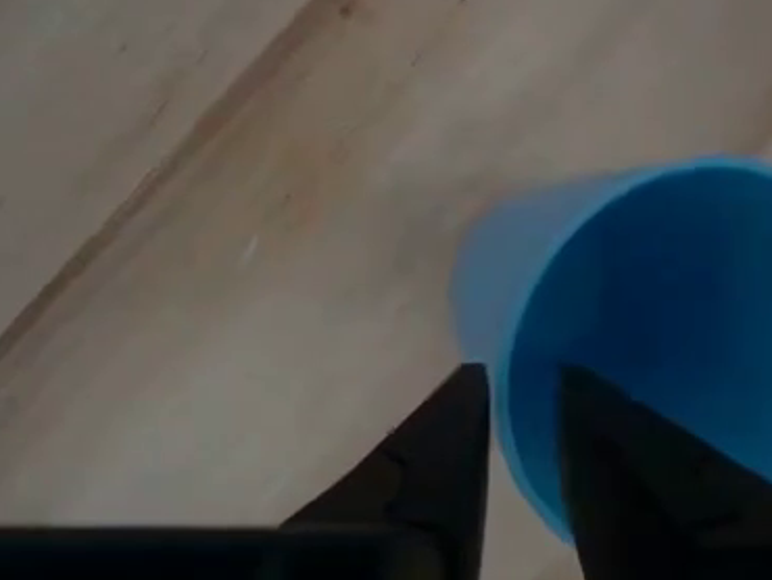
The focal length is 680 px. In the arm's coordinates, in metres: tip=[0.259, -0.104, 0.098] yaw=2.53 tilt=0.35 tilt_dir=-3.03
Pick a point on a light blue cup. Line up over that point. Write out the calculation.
Light blue cup: pixel (764, 320)
Spot straight below the gripper: (405, 299)
Offset right in the picture ~ 0.071 m
Offset up in the picture ~ 0.003 m
Picture right, in the arm's axes = (cos(yaw), sin(yaw)) = (cos(2.53), sin(2.53)) = (-0.819, 0.574)
Picture up, in the arm's axes = (-sin(yaw), cos(yaw)) = (-0.574, -0.819)
Move = offset right * picture right + offset up * picture up = 0.071 * (-0.819, 0.574) + 0.003 * (-0.574, -0.819) = (-0.060, 0.038) m
Target = tip + move = (0.259, -0.104) + (-0.060, 0.038) = (0.199, -0.066) m
Distance to move = sqrt((-0.060)**2 + 0.038**2) = 0.071 m
Lined up already (within 0.02 m)? 0.071 >= 0.02, so no
